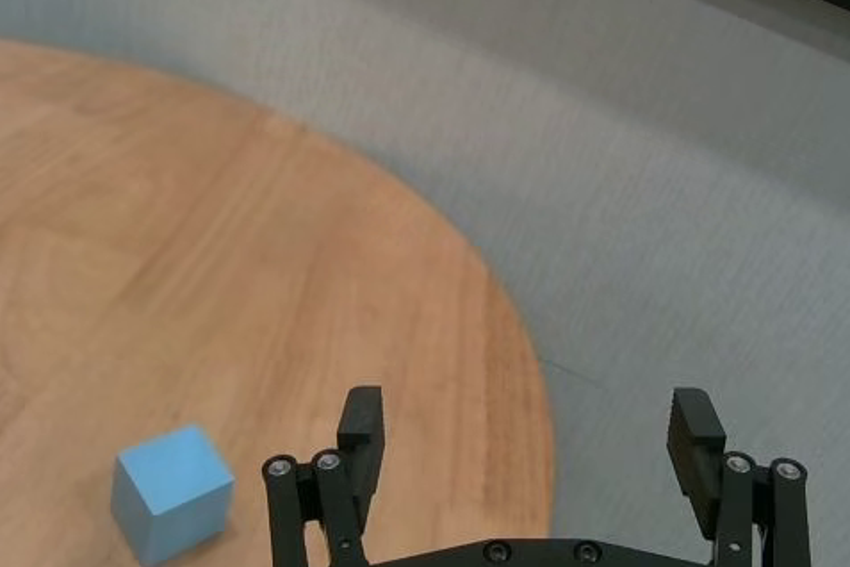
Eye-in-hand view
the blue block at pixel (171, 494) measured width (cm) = 4.4
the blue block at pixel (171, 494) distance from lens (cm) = 23.9
